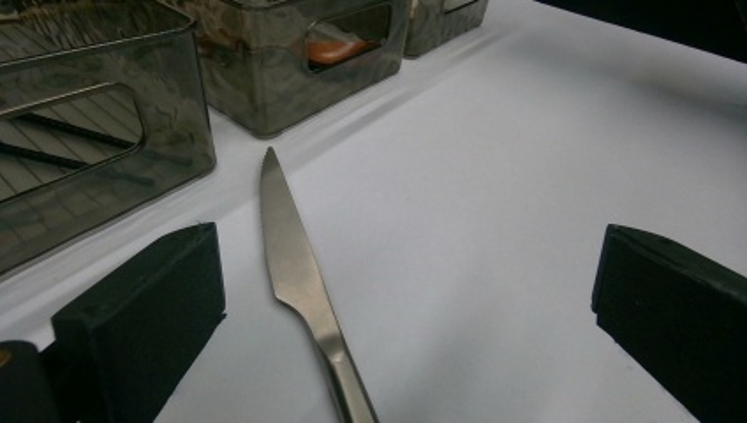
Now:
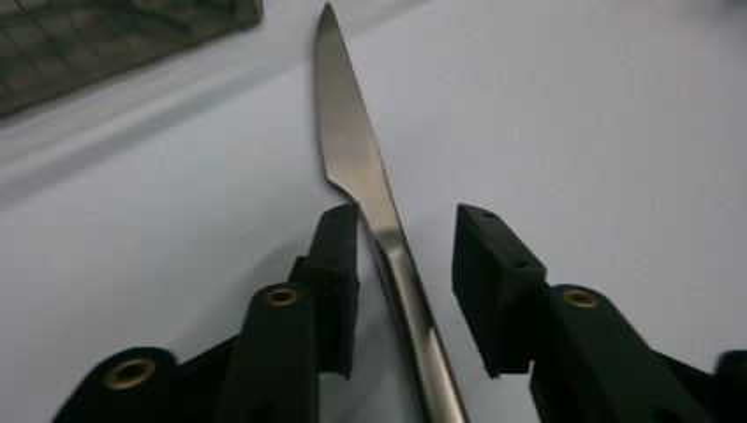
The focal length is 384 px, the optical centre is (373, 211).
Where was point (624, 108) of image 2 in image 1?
[522, 203]
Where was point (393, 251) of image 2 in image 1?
[335, 355]
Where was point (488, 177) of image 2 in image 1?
[415, 277]
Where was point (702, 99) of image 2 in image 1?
[582, 188]
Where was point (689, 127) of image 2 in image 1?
[576, 212]
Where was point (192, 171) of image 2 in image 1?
hidden
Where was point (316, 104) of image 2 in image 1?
[263, 234]
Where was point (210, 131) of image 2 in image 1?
hidden
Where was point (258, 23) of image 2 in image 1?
[212, 170]
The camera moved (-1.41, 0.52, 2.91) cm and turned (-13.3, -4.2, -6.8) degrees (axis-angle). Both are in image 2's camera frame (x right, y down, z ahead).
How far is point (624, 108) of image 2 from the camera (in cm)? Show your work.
Same point in image 1: (522, 203)
Lens distortion: small
Without the rotation = (522, 203) rotated by (13.3, 4.2, 6.8) degrees = (565, 131)
Shift in x = 565 − 624 = -59 px
Pixels from centre = 565 − 373 = 192 px
Depth = (focal length × move right − pixels from centre × move ahead) ÷ shift = (384 × (-1.41) − 192 × 2.91) ÷ (-59) = (-541.44 − 558.72) ÷ (-59) = -1100.16 ÷ (-59) = 18.6 cm
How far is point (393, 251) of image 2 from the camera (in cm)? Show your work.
Same point in image 1: (335, 355)
Lens distortion: small
Without the rotation = (335, 355) rotated by (13.3, 4.2, 6.8) degrees = (354, 256)
Shift in x = 354 − 393 = -39 px
Pixels from centre = 354 − 373 = -19 px
Depth = (focal length × move right − pixels from centre × move ahead) ÷ shift = (384 × (-1.41) − (-19) × 2.91) ÷ (-39) = (-541.44 − (-55.29)) ÷ (-39) = -486.15 ÷ (-39) = 12.5 cm
